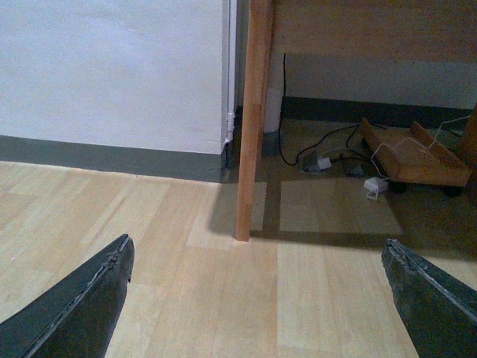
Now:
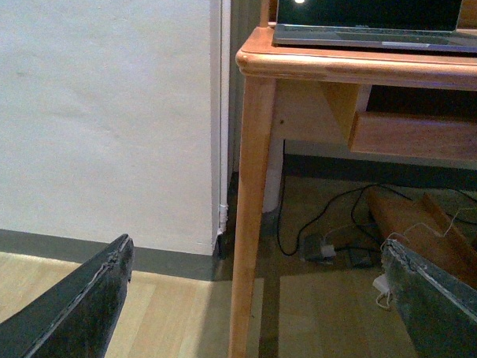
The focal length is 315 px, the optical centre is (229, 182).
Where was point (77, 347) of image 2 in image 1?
on the gripper
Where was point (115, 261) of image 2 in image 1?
on the gripper
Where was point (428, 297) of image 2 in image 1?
on the gripper
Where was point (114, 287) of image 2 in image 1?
on the gripper
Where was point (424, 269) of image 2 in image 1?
on the gripper
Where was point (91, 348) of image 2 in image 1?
on the gripper
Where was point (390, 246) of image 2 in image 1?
on the gripper
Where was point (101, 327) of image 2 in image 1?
on the gripper
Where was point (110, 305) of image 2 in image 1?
on the gripper
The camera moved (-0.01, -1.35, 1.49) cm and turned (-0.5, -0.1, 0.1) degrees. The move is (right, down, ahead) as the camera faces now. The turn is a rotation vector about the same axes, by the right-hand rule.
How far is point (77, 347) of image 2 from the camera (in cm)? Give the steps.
Match in image 1: it moves with the camera, so can't triangulate
Depth by eye ≈ 7.2 cm
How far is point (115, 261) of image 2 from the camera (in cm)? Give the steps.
Match in image 1: it moves with the camera, so can't triangulate
Depth by eye ≈ 8.6 cm
